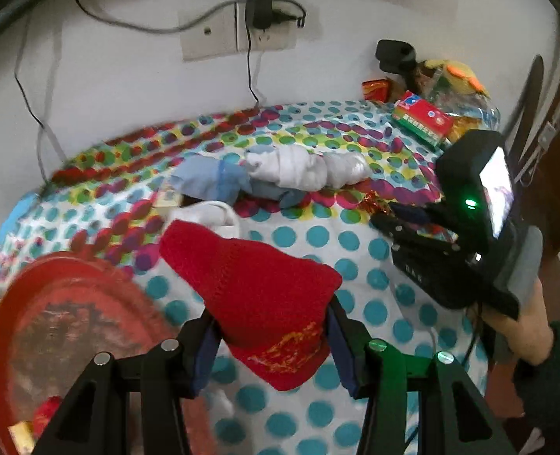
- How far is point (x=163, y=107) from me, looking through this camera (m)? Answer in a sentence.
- The z-distance from the camera to point (x=163, y=107) is 0.310 metres.
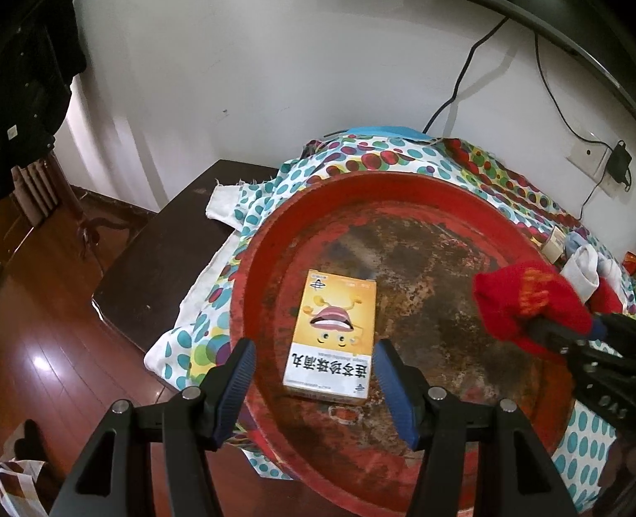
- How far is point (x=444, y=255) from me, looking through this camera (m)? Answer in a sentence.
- The z-distance from the camera to point (x=444, y=255) is 0.242 metres.
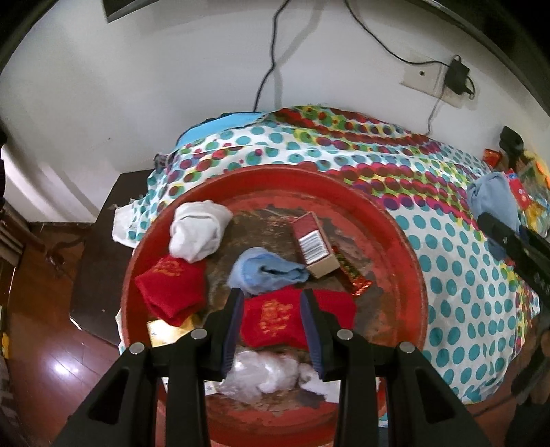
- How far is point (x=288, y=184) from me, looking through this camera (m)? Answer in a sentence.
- The z-distance from the camera to point (x=288, y=184) is 0.272 metres.
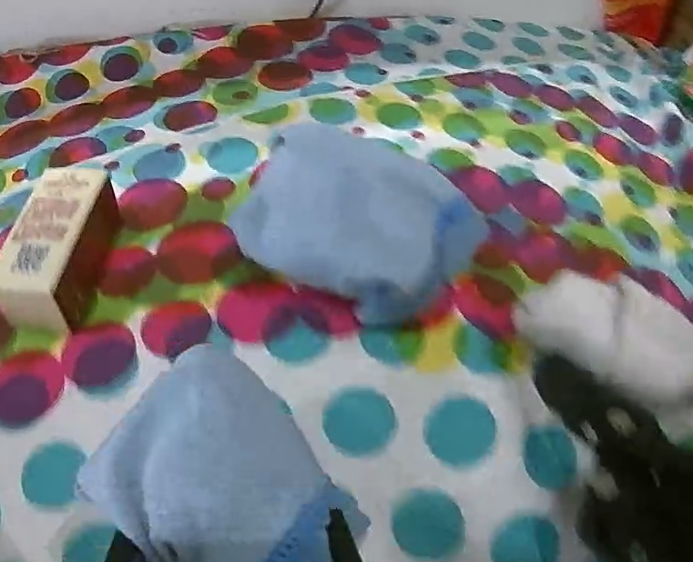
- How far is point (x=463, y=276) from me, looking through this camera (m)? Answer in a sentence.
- The z-distance from the camera to point (x=463, y=276) is 0.215 metres.
